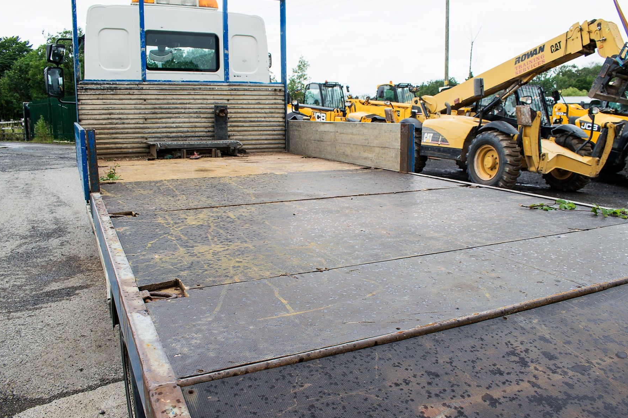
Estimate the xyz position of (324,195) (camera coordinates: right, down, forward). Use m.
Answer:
(0.09, -0.11, 4.19)

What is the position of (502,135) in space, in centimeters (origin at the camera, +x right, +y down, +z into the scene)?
(303, -118, 825)

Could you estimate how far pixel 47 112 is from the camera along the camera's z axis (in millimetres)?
25635

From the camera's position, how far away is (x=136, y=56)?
729 centimetres

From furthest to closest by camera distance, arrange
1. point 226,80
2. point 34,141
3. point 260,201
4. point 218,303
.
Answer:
point 34,141
point 226,80
point 260,201
point 218,303

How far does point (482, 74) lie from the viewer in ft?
31.5

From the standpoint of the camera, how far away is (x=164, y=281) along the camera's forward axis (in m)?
2.09

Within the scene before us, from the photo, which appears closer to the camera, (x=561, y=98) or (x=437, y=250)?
(x=437, y=250)

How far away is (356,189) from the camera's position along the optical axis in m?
4.49

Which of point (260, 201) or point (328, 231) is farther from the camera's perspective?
point (260, 201)

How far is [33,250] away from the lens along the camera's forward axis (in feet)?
18.3

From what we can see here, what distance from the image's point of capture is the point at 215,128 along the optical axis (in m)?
7.35

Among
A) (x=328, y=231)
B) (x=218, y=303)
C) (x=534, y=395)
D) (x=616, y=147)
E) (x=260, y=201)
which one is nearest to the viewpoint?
(x=534, y=395)

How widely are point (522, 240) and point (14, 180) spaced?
10963 millimetres

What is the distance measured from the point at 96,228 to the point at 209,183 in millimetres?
1583

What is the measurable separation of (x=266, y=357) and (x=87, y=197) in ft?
10.9

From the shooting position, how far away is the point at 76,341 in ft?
11.3

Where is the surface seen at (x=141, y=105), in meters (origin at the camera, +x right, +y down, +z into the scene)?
(-2.33, -1.40, 6.96)

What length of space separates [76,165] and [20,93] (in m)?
33.5

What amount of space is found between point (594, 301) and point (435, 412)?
3.19 ft

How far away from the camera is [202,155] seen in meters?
7.34

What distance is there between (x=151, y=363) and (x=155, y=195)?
289cm

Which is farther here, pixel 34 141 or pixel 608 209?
pixel 34 141
